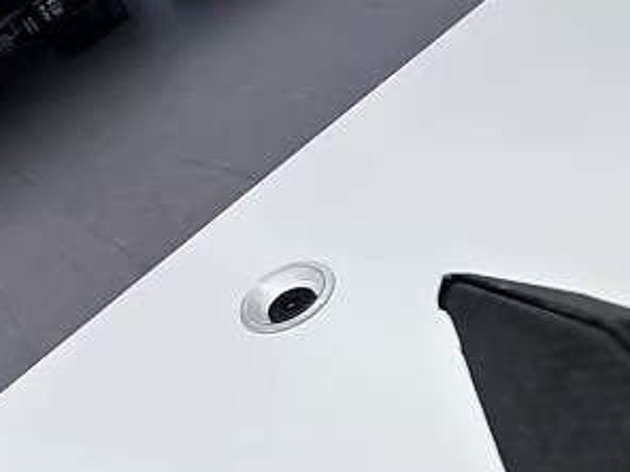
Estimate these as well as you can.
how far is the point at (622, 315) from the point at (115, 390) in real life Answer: 0.422 meters.
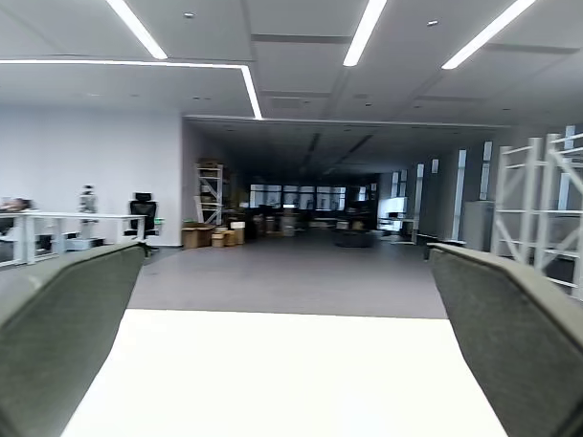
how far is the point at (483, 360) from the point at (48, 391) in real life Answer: 0.103 meters.
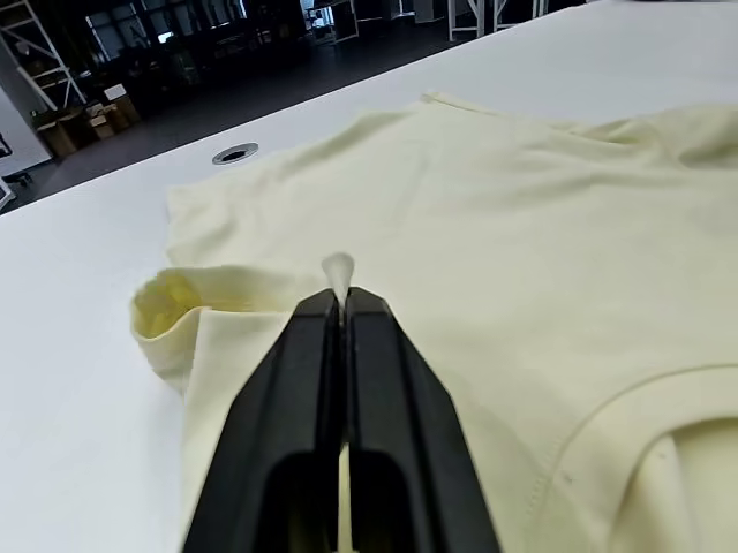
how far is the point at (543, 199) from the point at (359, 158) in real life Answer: 0.186 meters.
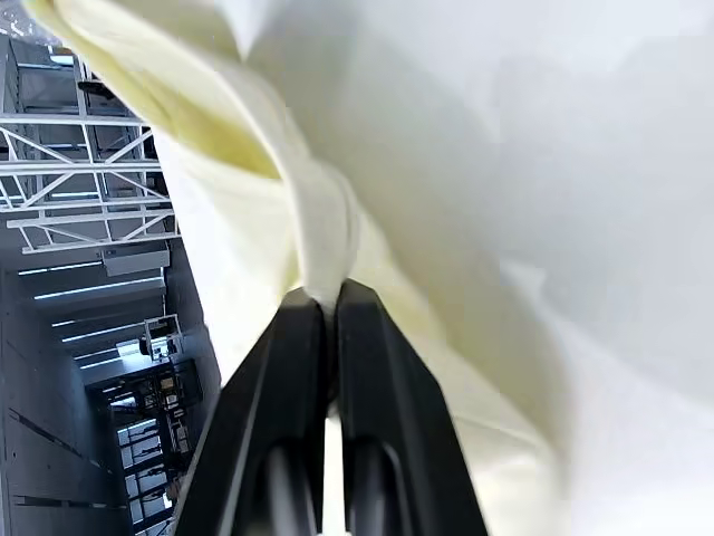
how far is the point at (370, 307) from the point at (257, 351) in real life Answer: 0.025 meters.
